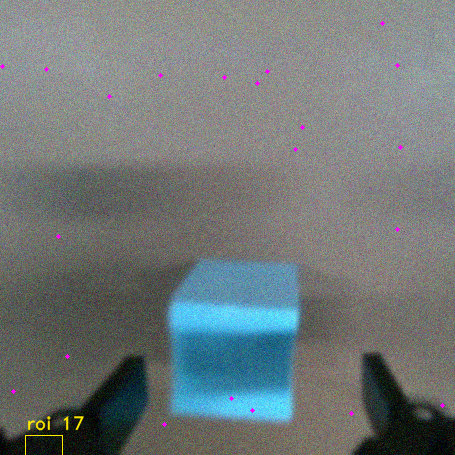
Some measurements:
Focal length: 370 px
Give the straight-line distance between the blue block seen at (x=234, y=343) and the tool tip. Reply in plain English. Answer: Looks like 1.7 centimetres.
